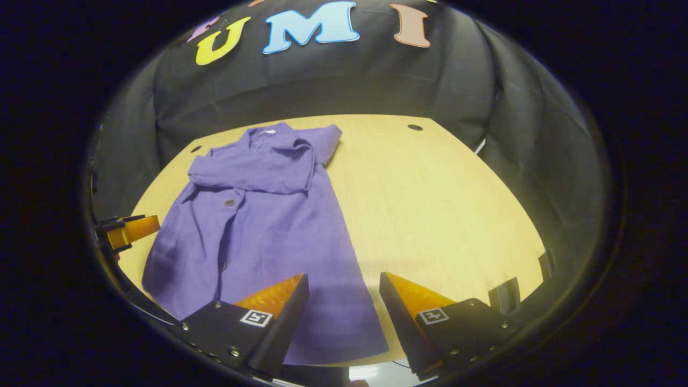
Find the depth of pixel 267,292. Use cm. 10.2 centimeters
need distance pixel 298,128 to pixel 402,316
Use cm. 61.4 centimeters
How far are pixel 320,167 and pixel 400,314 from each other? Use cm. 27.1 centimeters
Which lies at a shorter distance from the camera: pixel 402,316 or pixel 223,141? Pixel 402,316
Looking at this photo, is pixel 281,108 or pixel 320,167 farther from where the picture was taken? Pixel 281,108
What's the distance from my viewpoint to pixel 400,314? Use cm. 8.3 centimeters
Can you tell how far pixel 298,128 is from the camera? Use cm. 53.8 centimeters
